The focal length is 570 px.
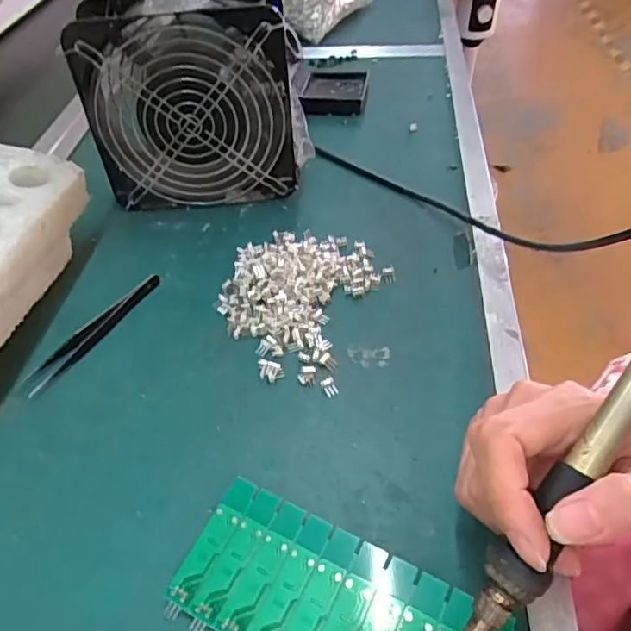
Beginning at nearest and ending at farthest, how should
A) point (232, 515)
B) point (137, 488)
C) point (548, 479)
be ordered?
point (548, 479)
point (232, 515)
point (137, 488)

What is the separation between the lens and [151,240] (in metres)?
0.443

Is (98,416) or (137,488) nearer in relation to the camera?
(137,488)

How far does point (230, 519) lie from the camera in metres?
0.275

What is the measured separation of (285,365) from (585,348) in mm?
1236

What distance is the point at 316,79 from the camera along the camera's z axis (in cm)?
60.2

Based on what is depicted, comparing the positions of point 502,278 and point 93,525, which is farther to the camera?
point 502,278

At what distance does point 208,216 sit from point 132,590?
11.20 inches

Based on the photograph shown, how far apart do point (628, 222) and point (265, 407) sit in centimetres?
180.0

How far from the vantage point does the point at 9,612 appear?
0.256 meters

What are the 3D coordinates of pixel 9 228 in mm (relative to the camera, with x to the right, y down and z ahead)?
(-186, -53, 338)

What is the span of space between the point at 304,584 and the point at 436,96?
501mm

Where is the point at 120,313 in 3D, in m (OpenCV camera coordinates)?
(-0.133, -0.001, 0.383)

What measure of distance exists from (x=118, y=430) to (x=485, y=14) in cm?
143.3

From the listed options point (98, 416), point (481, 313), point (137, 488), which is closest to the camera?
point (137, 488)

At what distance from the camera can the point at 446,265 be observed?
414 millimetres

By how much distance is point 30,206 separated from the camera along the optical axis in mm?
359

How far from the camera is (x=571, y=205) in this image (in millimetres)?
1783

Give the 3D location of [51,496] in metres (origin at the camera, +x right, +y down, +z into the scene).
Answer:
(-0.141, 0.097, 0.299)

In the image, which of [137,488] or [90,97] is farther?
[90,97]

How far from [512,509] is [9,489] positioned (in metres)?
0.254

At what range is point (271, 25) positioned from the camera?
0.370 m

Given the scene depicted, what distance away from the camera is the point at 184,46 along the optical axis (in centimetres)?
37.5
